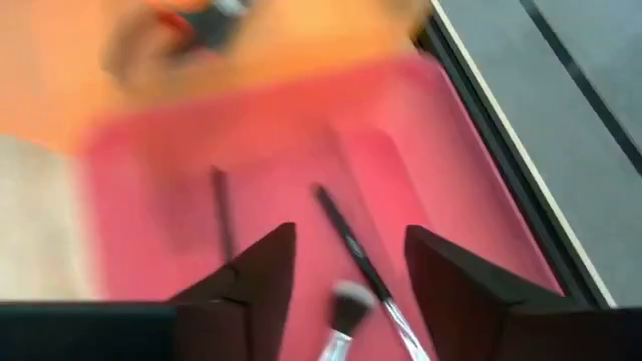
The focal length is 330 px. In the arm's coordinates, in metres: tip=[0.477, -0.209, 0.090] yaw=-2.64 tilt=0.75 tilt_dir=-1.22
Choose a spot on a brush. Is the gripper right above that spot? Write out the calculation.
Brush: at (355, 300)
Where the gripper would land: (315, 270)
Gap right in the image ≈ 0.023 m
Gap up in the image ≈ -0.016 m
Image right, in the arm's axes = (cos(yaw), sin(yaw)) = (cos(-2.64), sin(-2.64)) = (-0.877, -0.481)
Image up, in the arm's axes = (-sin(yaw), cos(yaw)) = (0.481, -0.877)
Move = gap right × image right + gap up × image up = 0.023 × (-0.877, -0.481) + (-0.016) × (0.481, -0.877) = (-0.028, 0.003) m
Goal = tip + move = (0.477, -0.209) + (-0.028, 0.003) = (0.449, -0.206) m
Distance to move = √((-0.028)² + 0.003²) = 0.028 m
Lined up (within 0.02 m)? 0.028 ≥ 0.02, so no
